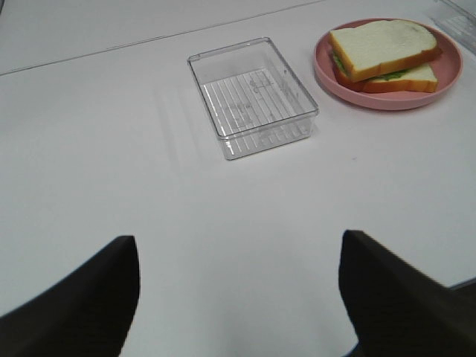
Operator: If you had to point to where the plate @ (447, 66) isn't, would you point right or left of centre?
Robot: left
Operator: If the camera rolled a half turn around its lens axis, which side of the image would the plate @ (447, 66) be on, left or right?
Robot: left
